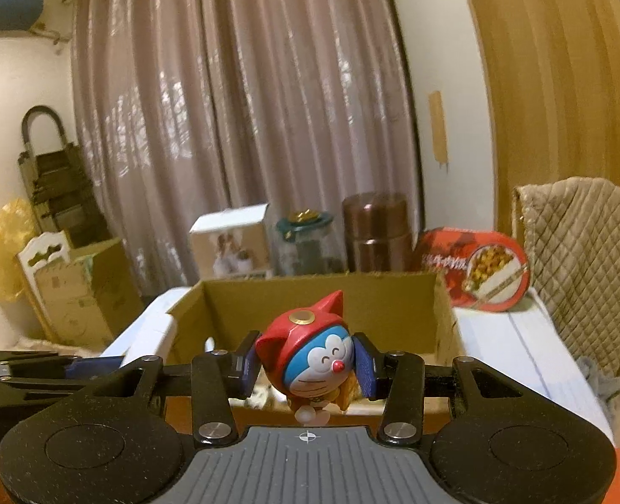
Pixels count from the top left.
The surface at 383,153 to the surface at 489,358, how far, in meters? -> 1.148 m.
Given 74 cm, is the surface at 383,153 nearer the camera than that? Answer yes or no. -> No.
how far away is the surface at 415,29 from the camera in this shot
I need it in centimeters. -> 84.5 cm.
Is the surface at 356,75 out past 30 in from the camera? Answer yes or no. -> Yes.
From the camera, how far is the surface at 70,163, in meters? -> 1.487 m.
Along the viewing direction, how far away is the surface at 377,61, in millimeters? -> 1194 mm.
